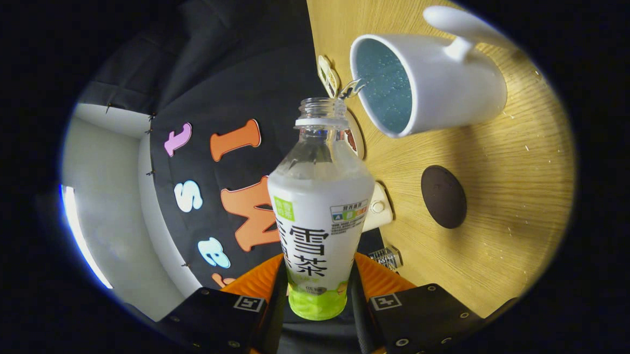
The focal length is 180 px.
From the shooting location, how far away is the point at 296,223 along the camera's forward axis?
0.08 m

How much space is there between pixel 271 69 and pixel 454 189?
986 mm

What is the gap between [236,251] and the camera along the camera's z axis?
30.11 inches

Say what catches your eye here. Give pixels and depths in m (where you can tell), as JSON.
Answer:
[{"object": "bottle", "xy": [319, 205], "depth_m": 0.076}, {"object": "small clear cap", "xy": [387, 258]}, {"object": "white cup", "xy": [428, 86]}, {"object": "wooden table", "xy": [508, 193]}, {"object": "round dark coaster", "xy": [443, 196], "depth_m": 0.184}]

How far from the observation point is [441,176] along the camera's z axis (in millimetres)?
180

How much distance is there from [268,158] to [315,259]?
2.284 feet

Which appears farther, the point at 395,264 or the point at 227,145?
the point at 227,145

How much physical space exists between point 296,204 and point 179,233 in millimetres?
1244

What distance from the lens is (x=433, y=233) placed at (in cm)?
22.6

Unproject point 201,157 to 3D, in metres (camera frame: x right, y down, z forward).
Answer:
(-0.608, -0.119, 0.802)

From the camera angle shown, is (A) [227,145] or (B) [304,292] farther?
(A) [227,145]

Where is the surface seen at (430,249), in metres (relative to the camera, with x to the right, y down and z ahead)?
(0.205, 0.147, 0.239)

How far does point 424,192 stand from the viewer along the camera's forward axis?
9.08 inches

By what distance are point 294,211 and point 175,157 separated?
3.834 ft

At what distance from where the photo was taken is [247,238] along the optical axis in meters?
0.75

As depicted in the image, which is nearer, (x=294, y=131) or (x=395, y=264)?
(x=395, y=264)

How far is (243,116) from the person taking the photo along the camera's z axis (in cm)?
77.1

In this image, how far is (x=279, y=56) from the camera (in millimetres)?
756
